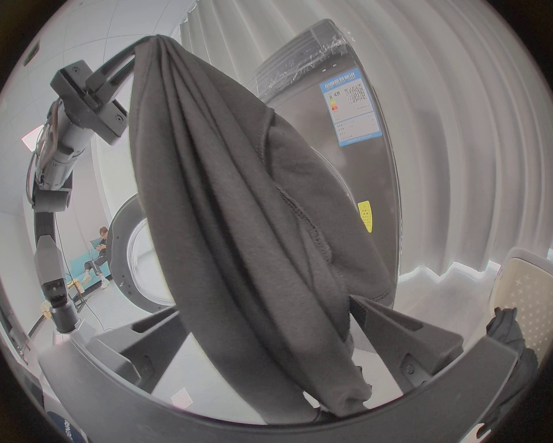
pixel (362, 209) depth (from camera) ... 8.9 in.
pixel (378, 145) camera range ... 6.8 in.
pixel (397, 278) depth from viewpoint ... 8.8 in.
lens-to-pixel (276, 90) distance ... 8.8 in.
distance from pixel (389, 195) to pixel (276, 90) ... 10.5 in.
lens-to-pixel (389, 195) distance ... 7.5 in.
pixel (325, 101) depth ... 7.5 in.
